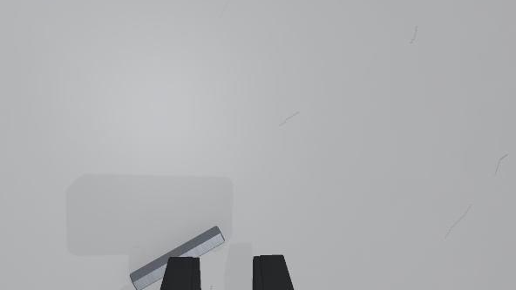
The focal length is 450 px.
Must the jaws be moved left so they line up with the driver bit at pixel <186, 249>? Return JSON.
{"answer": true}
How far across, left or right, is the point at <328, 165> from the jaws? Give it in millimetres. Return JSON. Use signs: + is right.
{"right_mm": 49}
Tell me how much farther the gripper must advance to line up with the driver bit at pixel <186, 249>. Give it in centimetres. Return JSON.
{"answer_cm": 3.4}
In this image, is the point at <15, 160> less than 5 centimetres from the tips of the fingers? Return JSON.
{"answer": false}
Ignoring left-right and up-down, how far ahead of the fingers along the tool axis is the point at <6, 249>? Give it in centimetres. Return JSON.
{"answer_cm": 2.4}
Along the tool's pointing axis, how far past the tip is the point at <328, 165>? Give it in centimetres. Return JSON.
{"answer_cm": 6.9}
